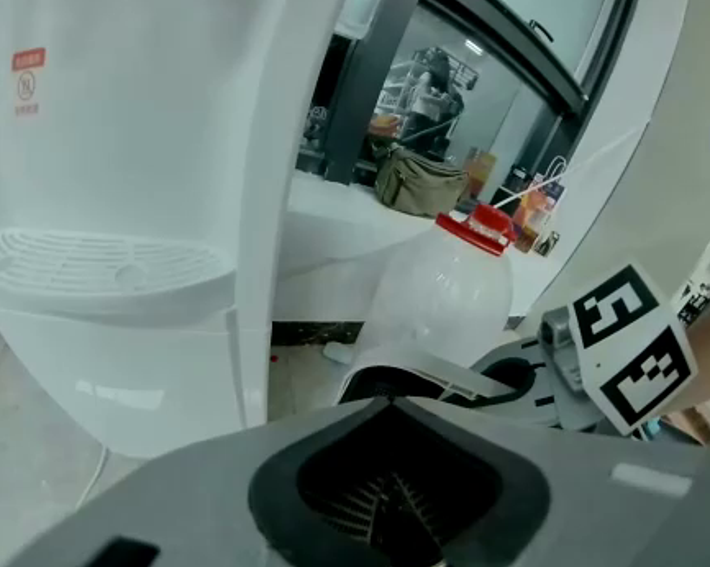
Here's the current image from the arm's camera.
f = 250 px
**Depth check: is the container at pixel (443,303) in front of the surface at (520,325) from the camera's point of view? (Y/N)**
Y

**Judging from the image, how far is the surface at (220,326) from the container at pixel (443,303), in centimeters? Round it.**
31

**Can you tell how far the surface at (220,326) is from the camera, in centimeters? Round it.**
18

